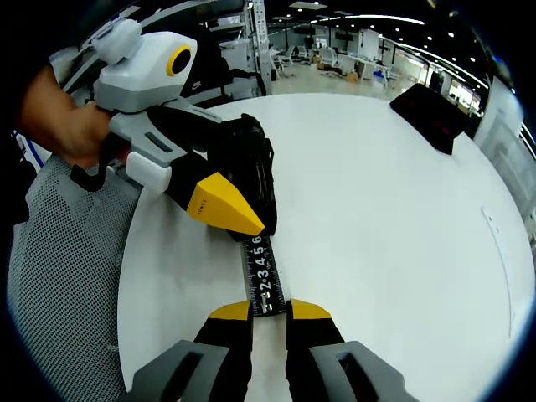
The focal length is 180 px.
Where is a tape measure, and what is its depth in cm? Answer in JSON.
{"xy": [261, 275], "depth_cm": 13.4}
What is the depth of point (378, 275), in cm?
13.1
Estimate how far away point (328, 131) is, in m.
0.265
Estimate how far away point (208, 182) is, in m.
0.108
